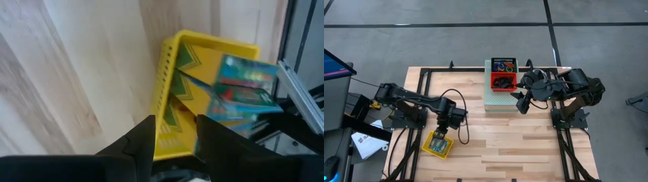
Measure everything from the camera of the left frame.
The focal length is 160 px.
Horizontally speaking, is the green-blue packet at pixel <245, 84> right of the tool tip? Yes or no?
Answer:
yes
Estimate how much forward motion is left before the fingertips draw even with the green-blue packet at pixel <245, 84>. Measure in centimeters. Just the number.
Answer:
3.9
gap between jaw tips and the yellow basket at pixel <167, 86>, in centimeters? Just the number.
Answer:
6.1
